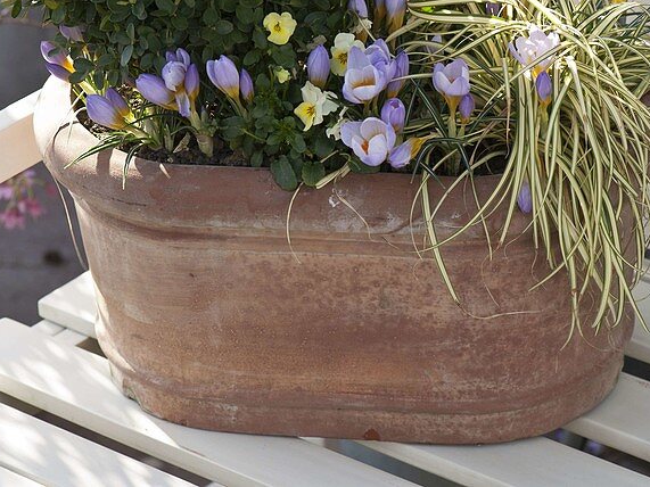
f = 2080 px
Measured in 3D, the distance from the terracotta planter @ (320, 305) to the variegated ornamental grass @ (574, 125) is 24 cm.
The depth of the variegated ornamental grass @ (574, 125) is 154 cm.
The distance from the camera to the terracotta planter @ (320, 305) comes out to 160 cm.
